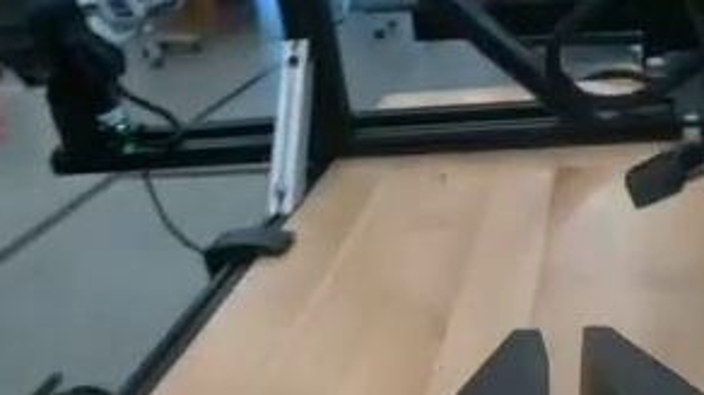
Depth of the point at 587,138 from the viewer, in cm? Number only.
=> 63.1
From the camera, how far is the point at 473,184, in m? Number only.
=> 0.601
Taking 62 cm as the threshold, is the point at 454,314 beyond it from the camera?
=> no
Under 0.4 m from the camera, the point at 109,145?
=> no
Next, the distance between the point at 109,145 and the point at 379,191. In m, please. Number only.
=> 0.293
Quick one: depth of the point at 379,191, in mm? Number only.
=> 625
